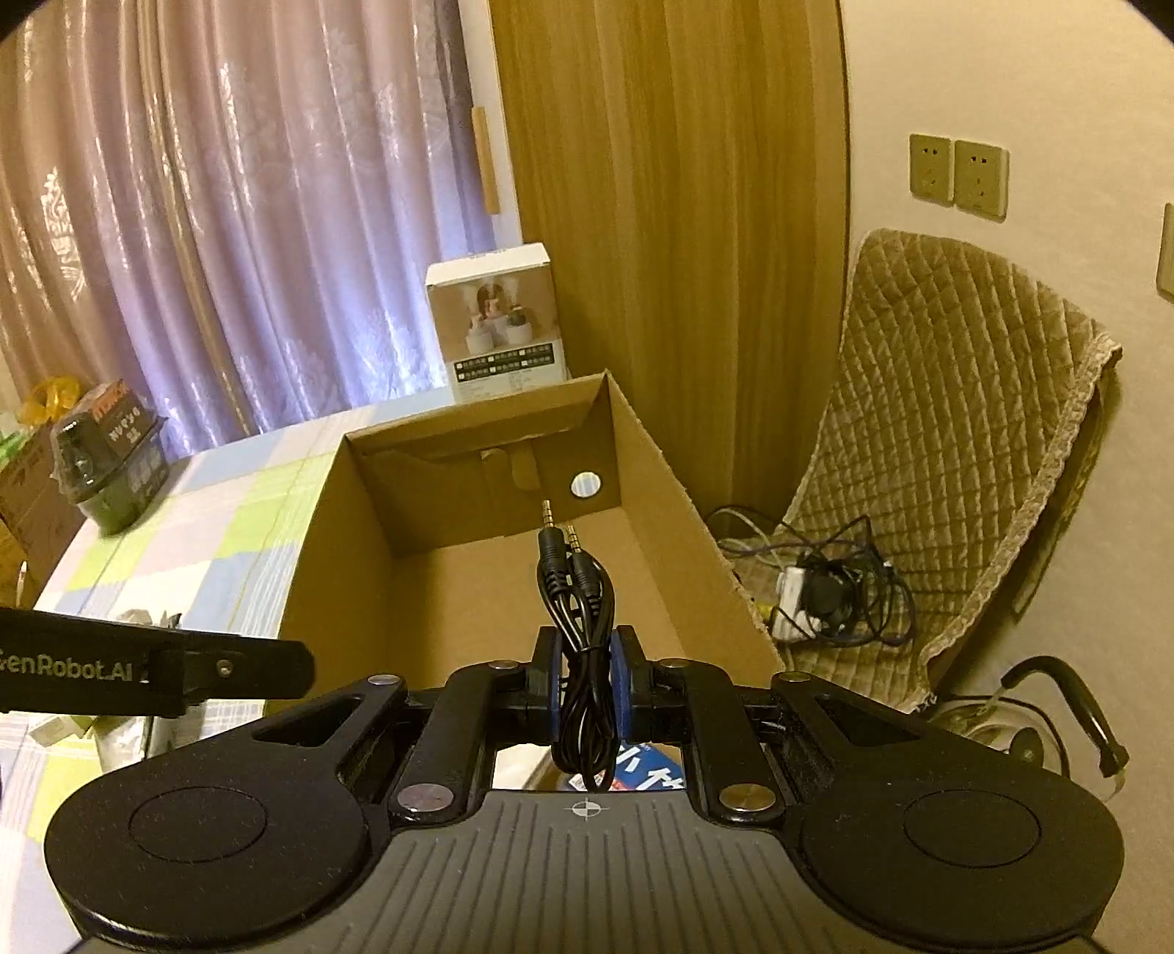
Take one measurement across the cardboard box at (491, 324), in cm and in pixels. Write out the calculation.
Actual size ≈ 12.7 cm
Edges: (437, 335), (555, 311)
Size in pixels = √((555 − 437)² + (335 − 311)²) = 120 px
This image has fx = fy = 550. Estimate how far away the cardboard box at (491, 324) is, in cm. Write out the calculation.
Depth = focal length × actual size / size in pixels = 550 × 12.7 / 120 = 58.2 cm
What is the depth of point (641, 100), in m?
0.553
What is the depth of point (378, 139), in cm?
113.0
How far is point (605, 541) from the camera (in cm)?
45.0
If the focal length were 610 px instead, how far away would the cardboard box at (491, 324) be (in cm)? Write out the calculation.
Depth = focal length × actual size / size in pixels = 610 × 12.7 / 120 = 64.6 cm
